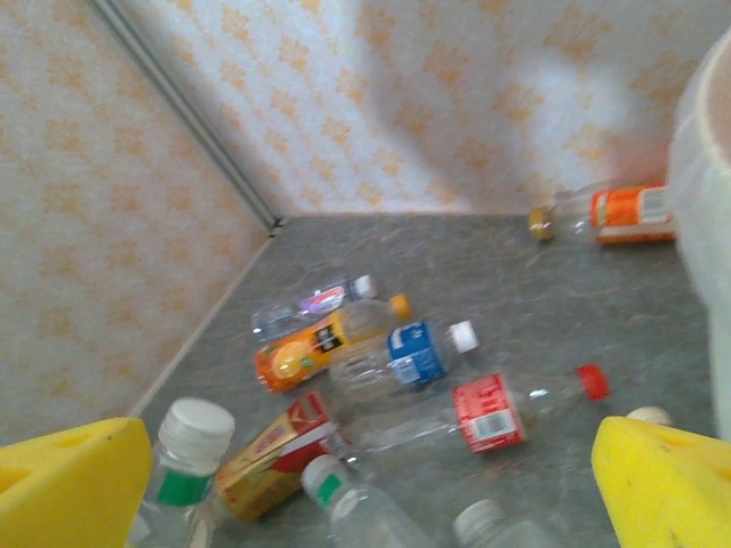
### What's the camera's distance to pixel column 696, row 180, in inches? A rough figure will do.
Close to 6 inches.

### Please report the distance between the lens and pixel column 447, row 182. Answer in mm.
Its depth is about 650 millimeters.

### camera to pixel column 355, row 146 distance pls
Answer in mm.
687 millimeters, roughly.

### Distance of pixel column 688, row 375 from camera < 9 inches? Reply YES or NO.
NO

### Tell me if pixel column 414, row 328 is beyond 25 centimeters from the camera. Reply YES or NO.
YES

